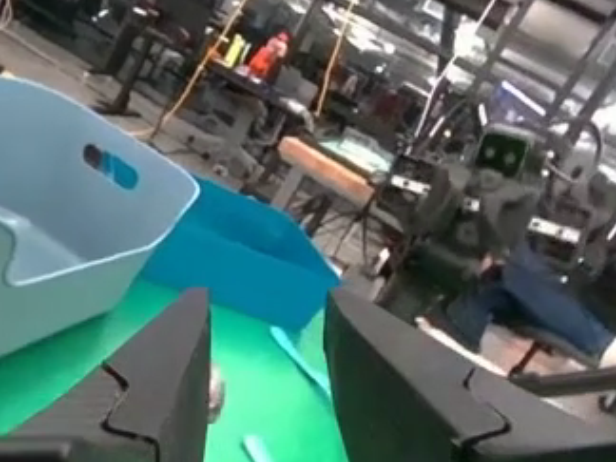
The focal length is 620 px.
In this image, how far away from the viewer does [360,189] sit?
2.02m

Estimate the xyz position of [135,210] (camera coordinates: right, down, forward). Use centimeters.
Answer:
(-14.0, -1.7, 48.6)

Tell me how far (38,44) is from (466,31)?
3404 millimetres

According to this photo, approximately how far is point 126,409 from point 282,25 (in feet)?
15.71

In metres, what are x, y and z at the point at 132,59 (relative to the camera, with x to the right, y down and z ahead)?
(-1.410, -1.373, 4.741)

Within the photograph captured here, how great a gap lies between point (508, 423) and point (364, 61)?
4.79 metres

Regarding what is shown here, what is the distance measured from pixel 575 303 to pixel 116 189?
7.063ft

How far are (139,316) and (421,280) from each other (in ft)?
1.24

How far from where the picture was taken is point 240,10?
4.59m

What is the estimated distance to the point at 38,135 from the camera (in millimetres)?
486

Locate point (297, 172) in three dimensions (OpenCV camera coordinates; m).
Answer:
(-0.044, -0.203, 2.128)

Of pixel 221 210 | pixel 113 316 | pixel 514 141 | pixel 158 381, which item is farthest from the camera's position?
pixel 221 210

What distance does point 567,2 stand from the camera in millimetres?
4550

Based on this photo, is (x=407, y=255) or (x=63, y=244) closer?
(x=63, y=244)

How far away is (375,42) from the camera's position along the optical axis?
4649 mm

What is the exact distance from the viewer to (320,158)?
2033mm

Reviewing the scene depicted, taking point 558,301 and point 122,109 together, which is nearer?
point 558,301

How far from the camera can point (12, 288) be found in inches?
11.24

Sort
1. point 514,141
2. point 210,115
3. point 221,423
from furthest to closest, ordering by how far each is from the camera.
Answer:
point 210,115, point 514,141, point 221,423

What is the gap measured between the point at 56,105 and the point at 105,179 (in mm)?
76

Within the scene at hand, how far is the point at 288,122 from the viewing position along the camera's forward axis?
3953mm

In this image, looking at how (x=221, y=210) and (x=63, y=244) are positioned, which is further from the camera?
(x=221, y=210)

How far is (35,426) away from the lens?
0.06 metres
